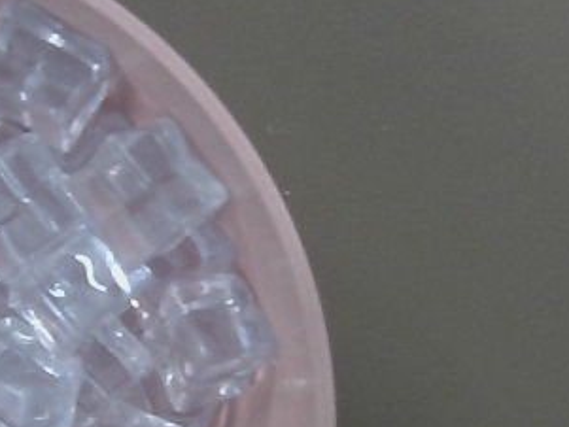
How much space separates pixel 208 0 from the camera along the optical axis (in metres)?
0.27

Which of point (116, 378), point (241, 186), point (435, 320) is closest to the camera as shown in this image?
point (241, 186)

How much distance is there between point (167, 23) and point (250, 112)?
37 millimetres

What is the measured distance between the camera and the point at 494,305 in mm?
272

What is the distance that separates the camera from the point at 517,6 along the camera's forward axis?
28.3cm

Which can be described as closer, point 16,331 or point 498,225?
point 16,331

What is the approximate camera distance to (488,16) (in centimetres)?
28.1

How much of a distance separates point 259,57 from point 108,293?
0.359 ft

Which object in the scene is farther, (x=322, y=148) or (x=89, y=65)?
(x=322, y=148)

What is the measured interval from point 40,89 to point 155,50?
0.03m

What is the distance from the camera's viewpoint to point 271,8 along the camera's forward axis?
0.28 m

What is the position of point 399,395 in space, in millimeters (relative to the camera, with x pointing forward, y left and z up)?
(266, -35, -55)

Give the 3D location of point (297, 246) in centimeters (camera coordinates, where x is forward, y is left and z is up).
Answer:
(16.8, -0.2, -0.6)

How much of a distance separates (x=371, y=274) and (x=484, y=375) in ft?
0.15

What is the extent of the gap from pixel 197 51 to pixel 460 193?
9.1 cm

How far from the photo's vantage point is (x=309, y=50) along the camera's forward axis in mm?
275

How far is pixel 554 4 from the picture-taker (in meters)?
0.28

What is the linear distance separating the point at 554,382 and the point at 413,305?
0.05 m

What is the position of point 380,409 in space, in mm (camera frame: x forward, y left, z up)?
(265, -29, -59)

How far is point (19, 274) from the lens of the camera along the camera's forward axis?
0.19m

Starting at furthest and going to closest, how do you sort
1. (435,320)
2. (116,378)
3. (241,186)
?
(435,320) → (116,378) → (241,186)

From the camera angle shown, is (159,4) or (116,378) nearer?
(116,378)

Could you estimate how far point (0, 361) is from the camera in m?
0.19
